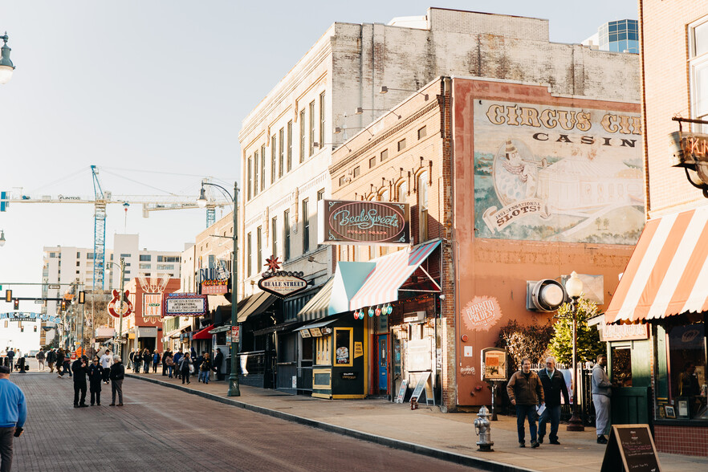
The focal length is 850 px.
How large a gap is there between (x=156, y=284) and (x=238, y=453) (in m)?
65.3

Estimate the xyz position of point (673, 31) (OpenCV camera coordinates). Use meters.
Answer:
(6.13, -3.92, 16.31)

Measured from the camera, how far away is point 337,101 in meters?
33.9

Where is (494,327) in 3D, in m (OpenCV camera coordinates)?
(4.00, 2.62, 24.25)

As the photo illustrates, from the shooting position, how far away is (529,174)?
2497 centimetres

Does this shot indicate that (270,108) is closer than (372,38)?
No

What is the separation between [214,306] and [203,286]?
23.6ft

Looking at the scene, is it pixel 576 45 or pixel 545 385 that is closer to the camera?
pixel 545 385

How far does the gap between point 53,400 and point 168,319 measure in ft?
139

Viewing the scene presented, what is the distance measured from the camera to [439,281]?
24.5 meters

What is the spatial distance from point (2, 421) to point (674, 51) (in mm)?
13273

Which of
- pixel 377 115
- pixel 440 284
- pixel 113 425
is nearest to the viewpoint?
pixel 113 425

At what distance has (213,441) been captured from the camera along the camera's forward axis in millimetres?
17062

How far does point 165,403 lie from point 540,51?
21.4m

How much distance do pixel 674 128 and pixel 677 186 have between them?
1141 mm

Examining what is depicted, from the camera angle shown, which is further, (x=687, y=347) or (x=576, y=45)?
(x=576, y=45)

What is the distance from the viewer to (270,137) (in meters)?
42.7

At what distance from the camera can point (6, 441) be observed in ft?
34.4

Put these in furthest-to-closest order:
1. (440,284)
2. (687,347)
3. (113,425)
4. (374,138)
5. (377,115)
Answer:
(377,115) → (374,138) → (440,284) → (113,425) → (687,347)

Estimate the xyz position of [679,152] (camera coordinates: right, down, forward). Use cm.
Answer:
(510, -131, 1330)

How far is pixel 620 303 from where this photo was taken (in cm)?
1554

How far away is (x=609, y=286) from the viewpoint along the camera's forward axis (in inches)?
1001

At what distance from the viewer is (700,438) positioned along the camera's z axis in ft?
47.7
